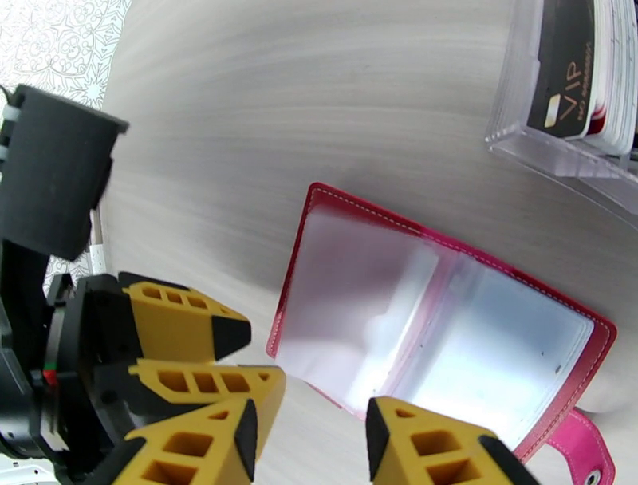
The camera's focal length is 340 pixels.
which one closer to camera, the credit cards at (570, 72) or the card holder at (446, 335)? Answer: the credit cards
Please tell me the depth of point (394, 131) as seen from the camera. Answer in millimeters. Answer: 144 millimeters
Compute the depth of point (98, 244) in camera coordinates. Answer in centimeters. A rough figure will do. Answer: 37 centimeters
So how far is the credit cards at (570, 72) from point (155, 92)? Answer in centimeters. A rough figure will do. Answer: 34 centimeters
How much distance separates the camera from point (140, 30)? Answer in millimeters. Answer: 322 millimeters
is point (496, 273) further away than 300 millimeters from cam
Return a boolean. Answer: false
